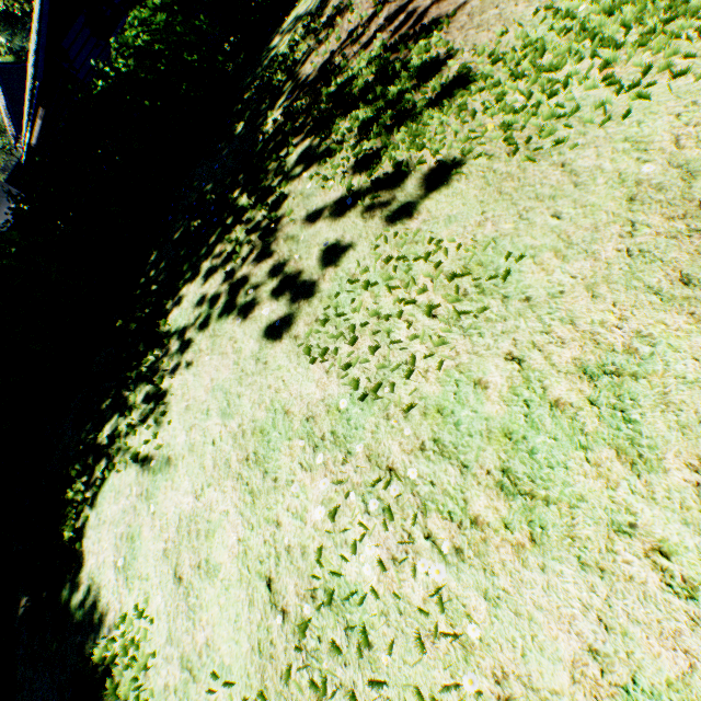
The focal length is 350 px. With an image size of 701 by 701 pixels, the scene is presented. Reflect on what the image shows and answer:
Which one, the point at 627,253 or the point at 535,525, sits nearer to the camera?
the point at 535,525

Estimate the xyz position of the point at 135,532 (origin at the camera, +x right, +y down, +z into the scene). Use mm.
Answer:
(-2450, 2076, 3990)

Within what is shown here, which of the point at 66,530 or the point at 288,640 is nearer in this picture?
the point at 288,640

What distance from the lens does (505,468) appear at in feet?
6.56

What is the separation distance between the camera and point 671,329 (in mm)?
1871

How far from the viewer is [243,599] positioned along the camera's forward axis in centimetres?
270

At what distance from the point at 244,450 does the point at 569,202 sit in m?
3.41

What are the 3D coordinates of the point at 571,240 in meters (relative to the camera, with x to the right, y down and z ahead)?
(1.52, -0.76, 2.41)

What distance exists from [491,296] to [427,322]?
51 centimetres

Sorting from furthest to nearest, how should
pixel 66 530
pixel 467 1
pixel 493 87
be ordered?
pixel 66 530
pixel 467 1
pixel 493 87

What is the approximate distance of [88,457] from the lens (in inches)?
225

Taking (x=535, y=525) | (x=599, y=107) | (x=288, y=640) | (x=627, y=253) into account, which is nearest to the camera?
(x=535, y=525)

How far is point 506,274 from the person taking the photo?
8.37 ft

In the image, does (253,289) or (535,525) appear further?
(253,289)

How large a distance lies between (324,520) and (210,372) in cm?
256

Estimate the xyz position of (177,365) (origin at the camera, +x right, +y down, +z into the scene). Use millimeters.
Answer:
(-2442, 209, 4961)

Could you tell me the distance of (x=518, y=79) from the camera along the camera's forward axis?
3260 millimetres

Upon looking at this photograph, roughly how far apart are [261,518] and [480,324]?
2.34 metres

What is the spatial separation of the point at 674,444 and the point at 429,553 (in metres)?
1.40

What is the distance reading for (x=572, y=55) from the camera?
297 centimetres

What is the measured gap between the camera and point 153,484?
415 centimetres

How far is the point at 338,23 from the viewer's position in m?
6.43

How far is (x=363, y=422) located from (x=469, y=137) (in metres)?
2.87
